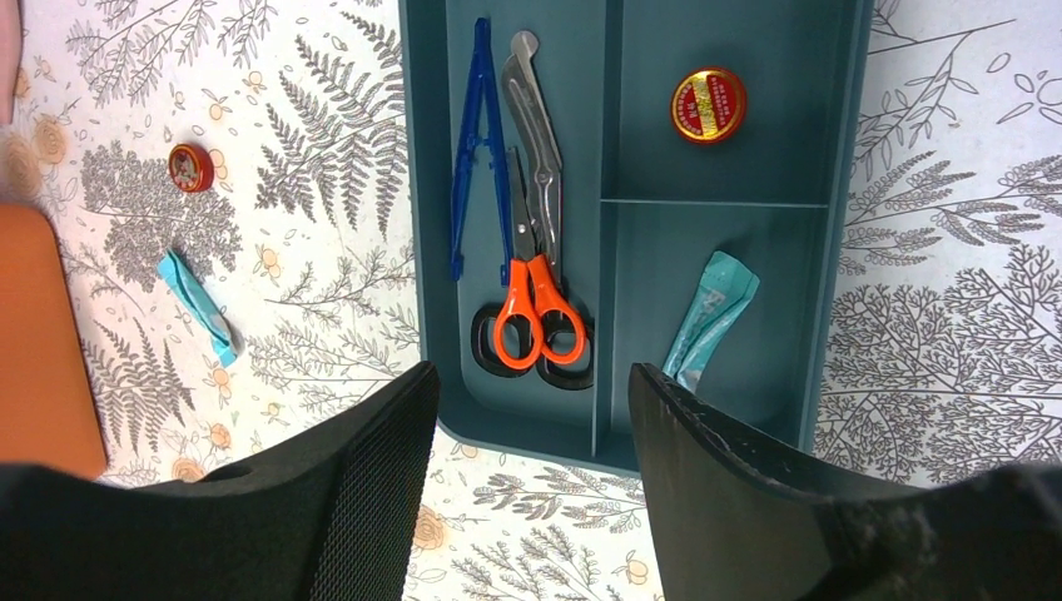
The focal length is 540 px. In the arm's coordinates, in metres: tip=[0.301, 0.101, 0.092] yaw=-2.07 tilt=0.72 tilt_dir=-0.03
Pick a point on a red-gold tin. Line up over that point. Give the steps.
Red-gold tin: at (709, 100)
Going straight down, the gripper lands at: (601, 312)
Error right in the image ≈ 0.035 m
Error up in the image ≈ 0.077 m
Image right, in the arm's axes = (cos(yaw), sin(yaw)) = (cos(-2.07), sin(-2.07)) = (-0.479, -0.878)
Image up, in the arm's axes = (-sin(yaw), cos(yaw)) = (0.878, -0.479)
Move = error right * image right + error up * image up = 0.035 * (-0.479, -0.878) + 0.077 * (0.878, -0.479) = (0.051, -0.068) m
Goal = tip + move = (0.301, 0.101) + (0.051, -0.068) = (0.352, 0.033) m
Distance to move = sqrt(0.051^2 + (-0.068)^2) = 0.085 m
Lined up before moving (within 0.02 m)? 0.085 >= 0.02, so no
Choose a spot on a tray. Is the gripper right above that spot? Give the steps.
Tray: at (673, 200)
Going straight down, the gripper lands at: (601, 312)
Error right in the image ≈ 0.026 m
Error up in the image ≈ 0.044 m
Image right, in the arm's axes = (cos(yaw), sin(yaw)) = (cos(-2.07), sin(-2.07)) = (-0.479, -0.878)
Image up, in the arm's axes = (-sin(yaw), cos(yaw)) = (0.878, -0.479)
Move = error right * image right + error up * image up = 0.026 * (-0.479, -0.878) + 0.044 * (0.878, -0.479) = (0.026, -0.044) m
Goal = tip + move = (0.301, 0.101) + (0.026, -0.044) = (0.327, 0.057) m
Distance to move = sqrt(0.026^2 + (-0.044)^2) = 0.051 m
Lined up (within 0.02 m)? 0.051 >= 0.02, so no
